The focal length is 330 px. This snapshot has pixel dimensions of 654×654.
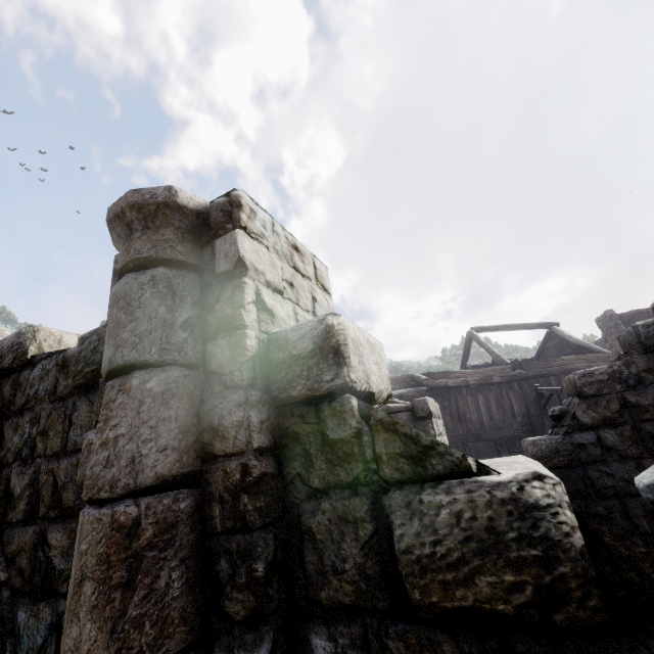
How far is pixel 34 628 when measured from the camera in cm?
225

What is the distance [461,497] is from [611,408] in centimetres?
536

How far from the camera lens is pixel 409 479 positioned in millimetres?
1449

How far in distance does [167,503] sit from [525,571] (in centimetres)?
147

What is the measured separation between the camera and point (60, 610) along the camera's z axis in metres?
2.18

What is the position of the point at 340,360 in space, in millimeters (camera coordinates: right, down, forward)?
(72, 173, 1700)

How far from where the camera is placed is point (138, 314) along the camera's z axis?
1831mm

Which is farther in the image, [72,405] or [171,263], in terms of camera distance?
[72,405]

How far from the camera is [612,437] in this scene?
4.91m

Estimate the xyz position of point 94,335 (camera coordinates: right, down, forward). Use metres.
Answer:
(-1.94, 0.07, 2.73)

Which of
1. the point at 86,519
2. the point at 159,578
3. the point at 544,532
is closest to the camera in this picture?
the point at 544,532

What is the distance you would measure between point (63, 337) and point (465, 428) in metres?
15.3

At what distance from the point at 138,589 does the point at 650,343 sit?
22.3 feet

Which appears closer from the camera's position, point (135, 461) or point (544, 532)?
point (544, 532)

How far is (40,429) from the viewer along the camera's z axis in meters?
2.89

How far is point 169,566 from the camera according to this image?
1407 millimetres

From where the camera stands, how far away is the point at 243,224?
6.83ft

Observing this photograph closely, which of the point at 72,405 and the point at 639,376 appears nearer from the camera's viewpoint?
the point at 72,405

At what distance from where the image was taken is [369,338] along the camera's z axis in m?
2.14

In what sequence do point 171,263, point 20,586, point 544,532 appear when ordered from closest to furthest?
point 544,532, point 171,263, point 20,586

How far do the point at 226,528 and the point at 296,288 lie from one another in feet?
5.20

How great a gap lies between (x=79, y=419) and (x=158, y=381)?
157 cm

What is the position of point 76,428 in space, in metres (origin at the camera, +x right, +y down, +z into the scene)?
(-2.04, 0.83, 2.66)
